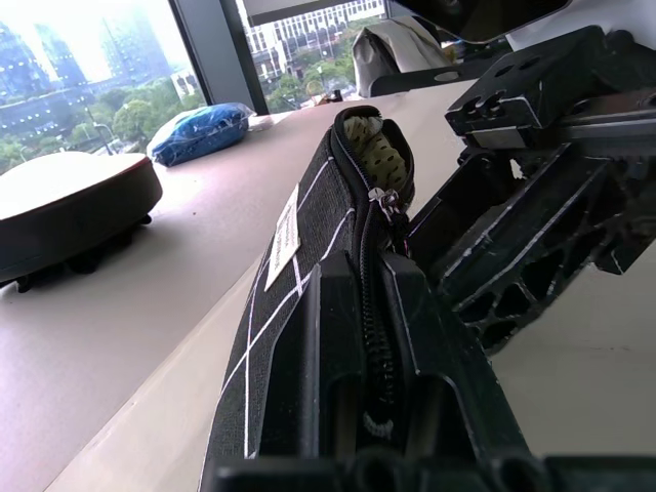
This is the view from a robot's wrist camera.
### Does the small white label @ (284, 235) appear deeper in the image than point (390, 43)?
no

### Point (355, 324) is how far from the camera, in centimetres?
6.8cm

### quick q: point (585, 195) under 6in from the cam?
yes

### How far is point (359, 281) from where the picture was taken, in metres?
0.085m

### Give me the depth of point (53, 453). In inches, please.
7.8in

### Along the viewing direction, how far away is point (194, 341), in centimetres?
24.8cm

